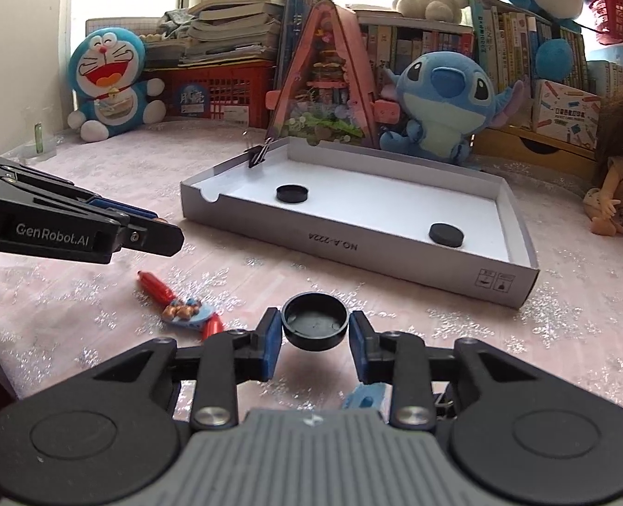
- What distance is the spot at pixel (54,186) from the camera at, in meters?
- About 0.164 meters
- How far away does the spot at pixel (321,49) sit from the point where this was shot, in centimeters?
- About 45.6 centimeters
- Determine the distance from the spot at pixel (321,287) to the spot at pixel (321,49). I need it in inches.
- About 15.6 inches
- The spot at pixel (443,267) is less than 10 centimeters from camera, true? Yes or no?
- No
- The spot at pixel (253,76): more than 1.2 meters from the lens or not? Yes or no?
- No
